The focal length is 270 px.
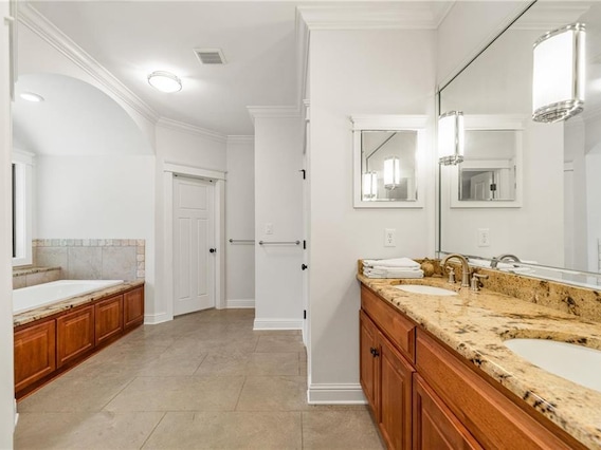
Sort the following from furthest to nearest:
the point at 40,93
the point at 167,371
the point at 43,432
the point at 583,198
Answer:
1. the point at 40,93
2. the point at 167,371
3. the point at 43,432
4. the point at 583,198

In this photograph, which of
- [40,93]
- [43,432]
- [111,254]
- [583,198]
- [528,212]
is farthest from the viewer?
[111,254]

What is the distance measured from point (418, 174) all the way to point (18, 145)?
4538mm

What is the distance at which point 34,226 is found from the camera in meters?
3.33

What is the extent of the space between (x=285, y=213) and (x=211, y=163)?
153 centimetres

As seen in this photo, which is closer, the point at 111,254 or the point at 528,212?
the point at 528,212

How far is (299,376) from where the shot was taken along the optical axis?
7.07 feet

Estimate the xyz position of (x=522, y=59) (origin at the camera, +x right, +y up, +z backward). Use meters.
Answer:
(1.03, 0.77, -1.27)

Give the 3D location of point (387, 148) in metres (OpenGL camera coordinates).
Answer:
(0.62, 0.55, -1.92)

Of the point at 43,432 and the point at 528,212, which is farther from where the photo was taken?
the point at 43,432

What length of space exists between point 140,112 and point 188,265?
208cm

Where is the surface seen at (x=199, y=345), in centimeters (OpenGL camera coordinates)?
(-104, -124, -272)

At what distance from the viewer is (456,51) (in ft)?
5.72

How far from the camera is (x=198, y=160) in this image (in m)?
3.85

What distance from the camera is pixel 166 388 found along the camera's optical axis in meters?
1.97

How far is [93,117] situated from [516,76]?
12.5 ft

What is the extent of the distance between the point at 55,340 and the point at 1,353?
228 centimetres

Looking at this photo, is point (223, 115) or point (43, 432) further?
point (223, 115)

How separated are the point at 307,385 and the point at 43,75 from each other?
345cm

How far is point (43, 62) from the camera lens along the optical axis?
2.03 metres

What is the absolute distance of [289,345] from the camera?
2.74m

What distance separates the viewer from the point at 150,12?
1863 mm

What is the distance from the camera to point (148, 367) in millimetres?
2293
